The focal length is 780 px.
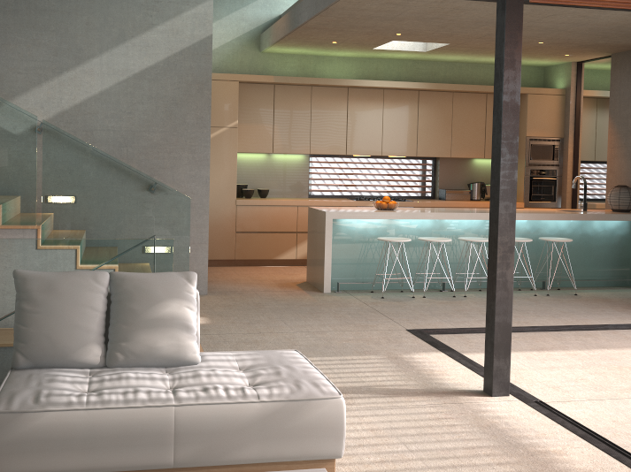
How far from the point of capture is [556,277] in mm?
9354

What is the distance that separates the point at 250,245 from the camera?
34.5ft

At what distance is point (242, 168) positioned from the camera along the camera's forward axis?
36.0 feet

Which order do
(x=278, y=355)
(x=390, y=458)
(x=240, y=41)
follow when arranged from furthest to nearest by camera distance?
(x=240, y=41)
(x=278, y=355)
(x=390, y=458)

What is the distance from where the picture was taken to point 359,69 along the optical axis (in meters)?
11.3

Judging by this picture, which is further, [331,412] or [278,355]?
[278,355]

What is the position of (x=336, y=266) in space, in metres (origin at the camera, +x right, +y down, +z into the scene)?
(0.24, 0.34, 8.87)

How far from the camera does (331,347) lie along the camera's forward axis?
6.24 meters

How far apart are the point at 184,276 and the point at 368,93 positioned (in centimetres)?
721

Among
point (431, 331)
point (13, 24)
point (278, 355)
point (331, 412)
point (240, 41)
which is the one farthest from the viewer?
point (240, 41)

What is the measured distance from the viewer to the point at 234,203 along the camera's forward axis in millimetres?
10387

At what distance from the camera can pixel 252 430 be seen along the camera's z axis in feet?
11.8

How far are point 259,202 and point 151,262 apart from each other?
18.8 ft

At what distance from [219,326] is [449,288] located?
3.38 meters

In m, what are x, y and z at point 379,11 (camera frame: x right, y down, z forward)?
(0.63, -2.22, 7.66)

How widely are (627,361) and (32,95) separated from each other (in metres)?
5.95

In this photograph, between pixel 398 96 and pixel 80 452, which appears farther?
pixel 398 96

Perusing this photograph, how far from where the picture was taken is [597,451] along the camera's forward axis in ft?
13.9

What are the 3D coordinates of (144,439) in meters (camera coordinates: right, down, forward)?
(-0.75, 0.89, 3.46)

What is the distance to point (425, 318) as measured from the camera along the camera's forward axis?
7484mm

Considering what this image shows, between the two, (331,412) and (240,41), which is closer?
(331,412)

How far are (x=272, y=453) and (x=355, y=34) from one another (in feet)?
21.3

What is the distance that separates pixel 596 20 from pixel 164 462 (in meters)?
6.51
